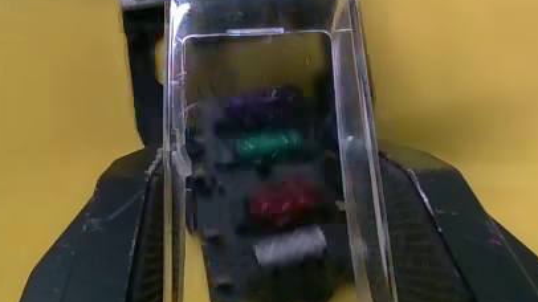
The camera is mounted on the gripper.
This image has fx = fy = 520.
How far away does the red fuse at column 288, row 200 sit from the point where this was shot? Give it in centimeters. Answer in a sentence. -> Along the camera's viewing axis, the red fuse at column 288, row 200 is 10.0 centimeters out.
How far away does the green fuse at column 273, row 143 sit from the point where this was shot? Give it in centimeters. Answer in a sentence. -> Along the camera's viewing axis, the green fuse at column 273, row 143 is 10.3 centimeters out.
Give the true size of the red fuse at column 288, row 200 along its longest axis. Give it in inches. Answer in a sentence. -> End to end, the red fuse at column 288, row 200 spans about 0.5 inches.
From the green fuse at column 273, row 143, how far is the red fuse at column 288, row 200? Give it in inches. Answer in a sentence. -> In the real scene, the green fuse at column 273, row 143 and the red fuse at column 288, row 200 are separated by 0.5 inches, point to point.
